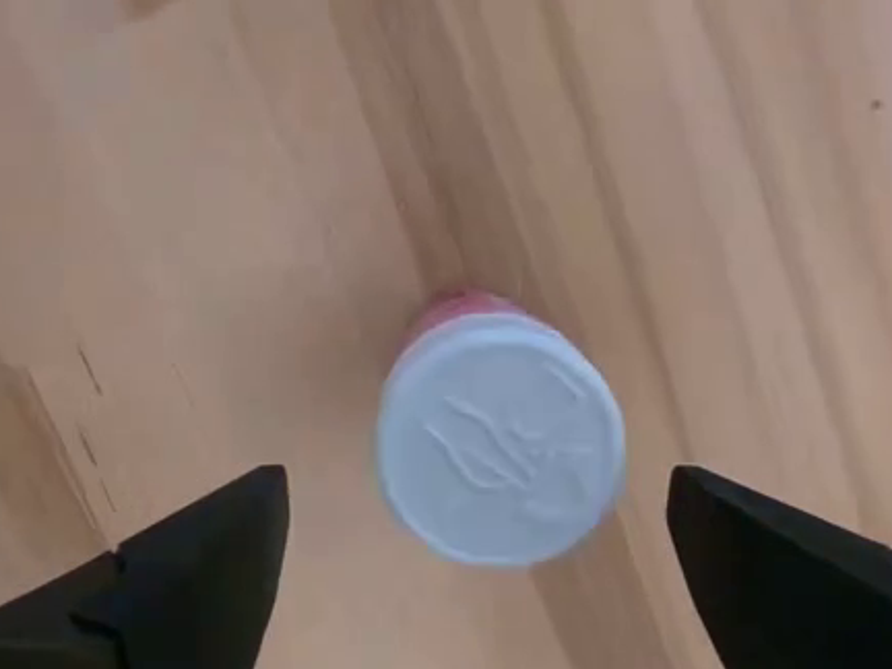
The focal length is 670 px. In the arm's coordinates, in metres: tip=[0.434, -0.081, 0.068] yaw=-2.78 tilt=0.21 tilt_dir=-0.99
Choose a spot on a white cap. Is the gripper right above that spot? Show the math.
White cap: at (498, 424)
Where the gripper would land: (488, 491)
Gap right in the picture ≈ 0.002 m
Gap up in the picture ≈ 0.013 m
Picture right, in the arm's axes = (cos(yaw), sin(yaw)) = (cos(-2.78), sin(-2.78)) = (-0.935, -0.354)
Picture up, in the arm's axes = (-sin(yaw), cos(yaw)) = (0.354, -0.935)
Move = gap right × picture right + gap up × picture up = 0.002 × (-0.935, -0.354) + 0.013 × (0.354, -0.935) = (0.003, -0.013) m
New position = tip + move = (0.434, -0.081) + (0.003, -0.013) = (0.437, -0.094) m
Length of the move = √(0.003² + (-0.013)²) = 0.013 m
Lined up (within 0.02 m)? 0.013 < 0.02, so yes
